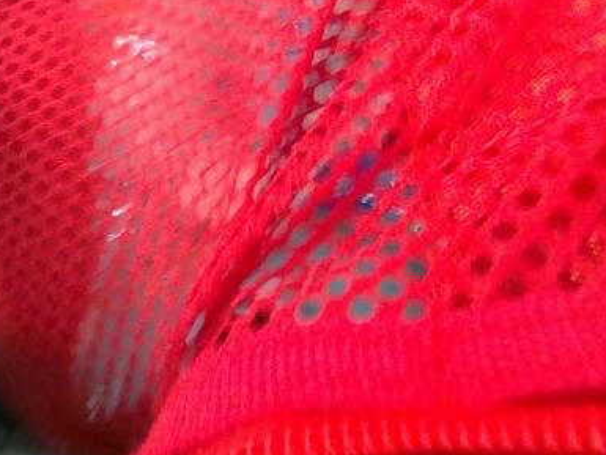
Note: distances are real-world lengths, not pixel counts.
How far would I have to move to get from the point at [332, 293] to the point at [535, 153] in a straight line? About 2.8 cm.
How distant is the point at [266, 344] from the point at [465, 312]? About 2.1 cm.
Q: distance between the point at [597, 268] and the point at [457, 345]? About 1.7 cm.
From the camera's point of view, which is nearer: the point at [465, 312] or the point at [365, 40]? The point at [465, 312].
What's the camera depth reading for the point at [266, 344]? About 6.5 cm.
